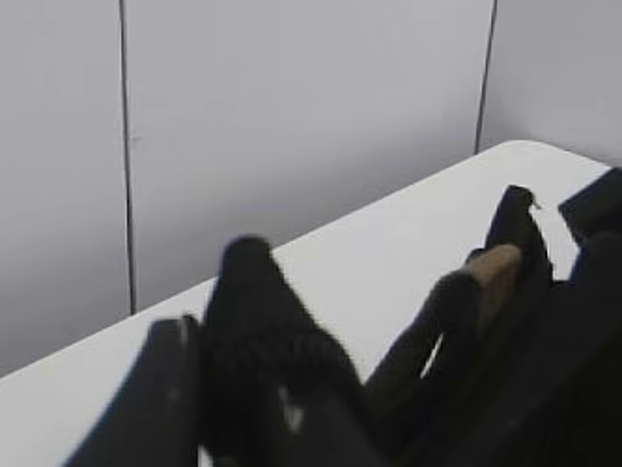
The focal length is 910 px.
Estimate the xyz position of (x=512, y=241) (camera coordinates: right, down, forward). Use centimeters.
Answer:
(7.1, 0.2, 34.0)

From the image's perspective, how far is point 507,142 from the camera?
93.1cm

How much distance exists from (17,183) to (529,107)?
568 mm

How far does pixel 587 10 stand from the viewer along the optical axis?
2.911 feet

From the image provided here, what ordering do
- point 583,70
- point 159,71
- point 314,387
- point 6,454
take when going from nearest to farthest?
1. point 314,387
2. point 6,454
3. point 159,71
4. point 583,70

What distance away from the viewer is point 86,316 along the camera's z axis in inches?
27.28

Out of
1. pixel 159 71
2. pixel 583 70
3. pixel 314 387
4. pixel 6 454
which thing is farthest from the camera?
pixel 583 70

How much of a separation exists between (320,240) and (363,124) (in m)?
0.178

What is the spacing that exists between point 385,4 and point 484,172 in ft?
0.580

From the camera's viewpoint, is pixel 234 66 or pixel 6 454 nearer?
pixel 6 454

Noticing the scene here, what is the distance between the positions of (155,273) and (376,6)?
306 millimetres

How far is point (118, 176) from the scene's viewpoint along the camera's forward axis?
0.663 metres

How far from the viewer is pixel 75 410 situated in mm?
495

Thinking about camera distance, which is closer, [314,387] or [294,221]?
[314,387]

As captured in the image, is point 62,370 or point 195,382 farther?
point 62,370

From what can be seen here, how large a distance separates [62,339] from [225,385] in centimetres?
61.4

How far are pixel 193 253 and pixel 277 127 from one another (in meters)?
0.127

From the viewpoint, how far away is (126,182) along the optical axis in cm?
67.0

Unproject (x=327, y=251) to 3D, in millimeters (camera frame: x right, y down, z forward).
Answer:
(12, 13, 707)

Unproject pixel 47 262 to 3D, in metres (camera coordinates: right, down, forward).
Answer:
(-0.188, 0.021, 0.646)

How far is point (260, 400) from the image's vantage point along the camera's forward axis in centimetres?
9.6

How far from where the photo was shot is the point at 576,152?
0.949 meters

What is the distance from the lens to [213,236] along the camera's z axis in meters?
0.765
